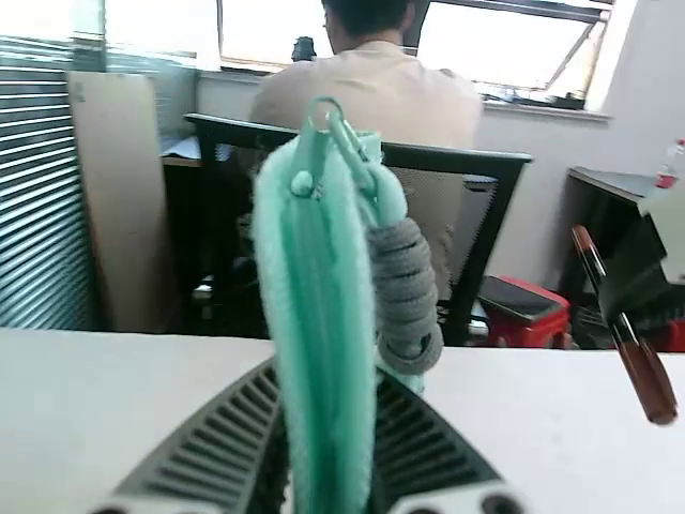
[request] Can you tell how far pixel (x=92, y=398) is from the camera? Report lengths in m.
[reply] I'd estimate 0.391 m.
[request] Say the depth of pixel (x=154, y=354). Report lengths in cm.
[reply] Pixel (x=154, y=354) sits about 44.6 cm away.
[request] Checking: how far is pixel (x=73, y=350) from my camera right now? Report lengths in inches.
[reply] Close to 17.3 in.
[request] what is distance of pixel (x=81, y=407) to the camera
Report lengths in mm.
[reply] About 381 mm.
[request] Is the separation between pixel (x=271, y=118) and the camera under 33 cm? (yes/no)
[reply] no
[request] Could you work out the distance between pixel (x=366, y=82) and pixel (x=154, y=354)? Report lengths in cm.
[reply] About 53.1 cm, straight-line.
